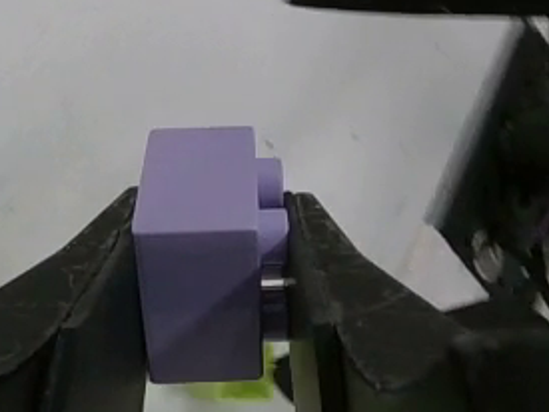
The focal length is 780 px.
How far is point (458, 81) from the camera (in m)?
0.509
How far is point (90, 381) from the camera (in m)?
0.084
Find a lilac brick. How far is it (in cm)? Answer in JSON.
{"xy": [204, 231], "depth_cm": 12.1}
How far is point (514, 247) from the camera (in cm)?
50.7
